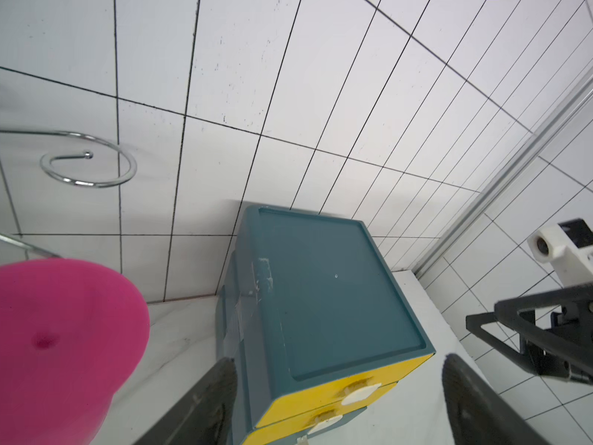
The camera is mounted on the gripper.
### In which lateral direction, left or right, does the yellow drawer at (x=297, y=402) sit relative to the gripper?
Left for the yellow drawer at (x=297, y=402).

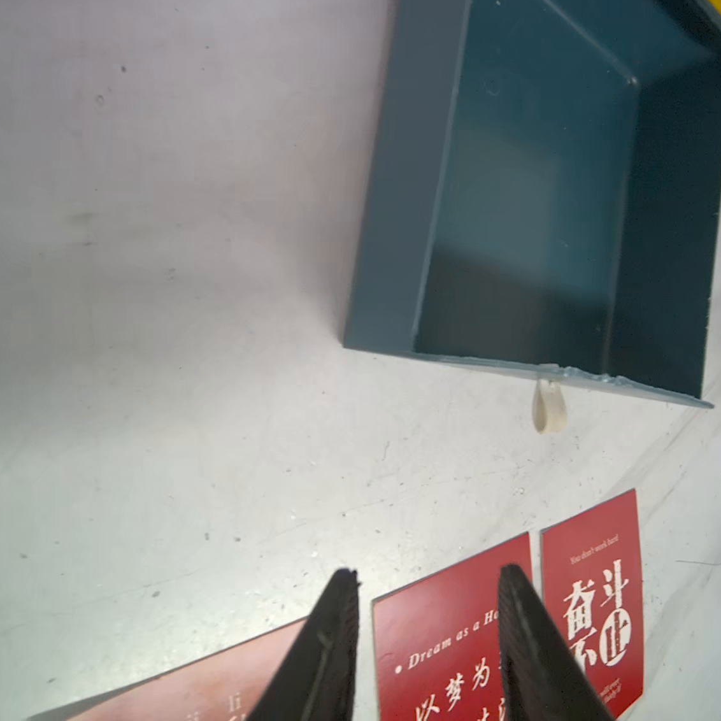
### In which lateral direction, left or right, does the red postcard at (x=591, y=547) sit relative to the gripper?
Right for the red postcard at (x=591, y=547).

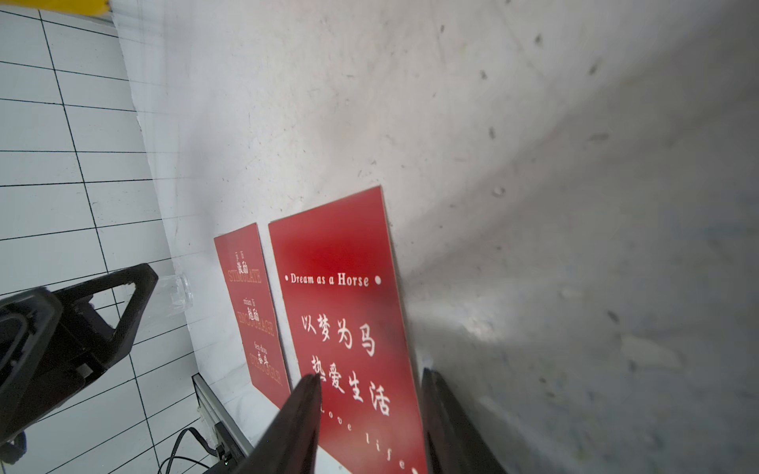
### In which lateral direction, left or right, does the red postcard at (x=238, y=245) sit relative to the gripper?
Left for the red postcard at (x=238, y=245).

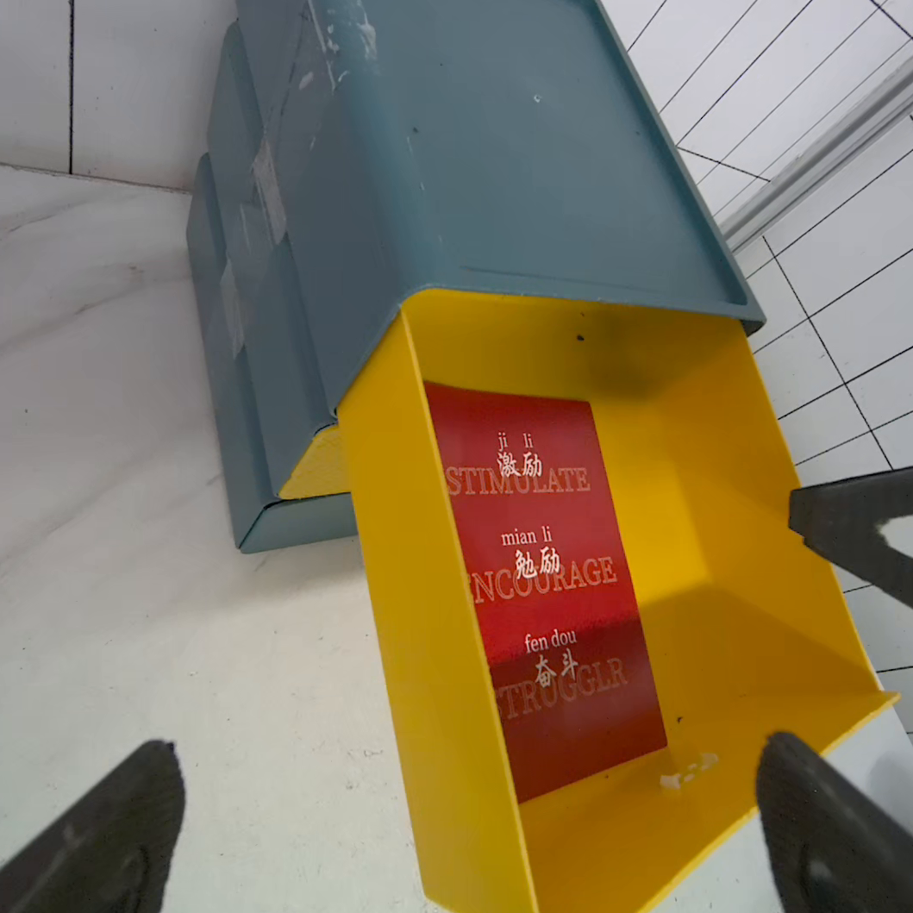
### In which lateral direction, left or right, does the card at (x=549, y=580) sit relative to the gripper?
Right for the card at (x=549, y=580).

